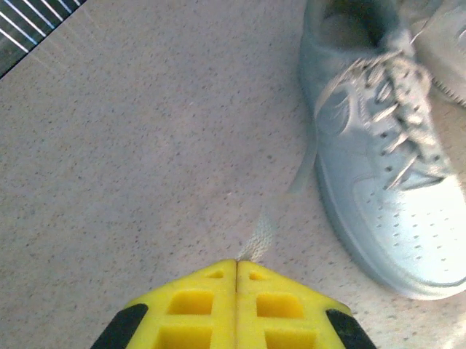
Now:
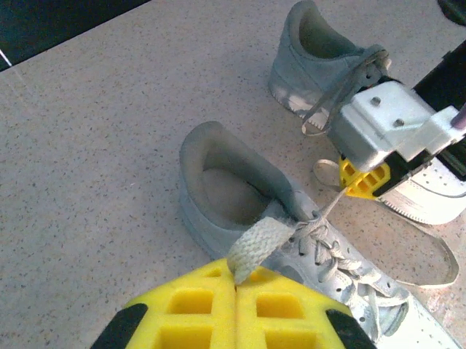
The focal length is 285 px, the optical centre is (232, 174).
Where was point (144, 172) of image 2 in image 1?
[201, 91]
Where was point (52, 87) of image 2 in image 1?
[115, 20]
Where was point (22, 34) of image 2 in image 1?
out of view
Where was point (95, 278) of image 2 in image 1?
[168, 183]
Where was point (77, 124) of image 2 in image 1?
[140, 53]
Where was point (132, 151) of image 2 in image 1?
[189, 73]
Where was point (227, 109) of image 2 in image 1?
[280, 17]
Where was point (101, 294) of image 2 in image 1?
[174, 196]
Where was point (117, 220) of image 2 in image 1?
[181, 136]
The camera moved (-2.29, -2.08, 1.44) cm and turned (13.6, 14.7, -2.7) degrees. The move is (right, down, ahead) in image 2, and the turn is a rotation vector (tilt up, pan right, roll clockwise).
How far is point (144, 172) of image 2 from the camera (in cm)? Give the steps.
Same point in image 1: (201, 91)
Lens distortion: small
Corrected for the turn = (201, 91) rotated by (-13.6, -14.7, 2.7) degrees = (128, 155)
Parallax in y = 155 - 172 = -17 px
Pixels from centre = 155 - 174 = -19 px
Depth = (focal length * move down - pixels from centre * move ahead) / parallax = (285 * (-2.08) - (-19) * 1.44) / (-17) = (-592.8 - (-27.36)) / (-17) = -565.44 / (-17) = 33.3 cm
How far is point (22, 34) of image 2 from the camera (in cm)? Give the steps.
Same point in image 1: out of view, so can't triangulate
Depth ~ 40.5 cm
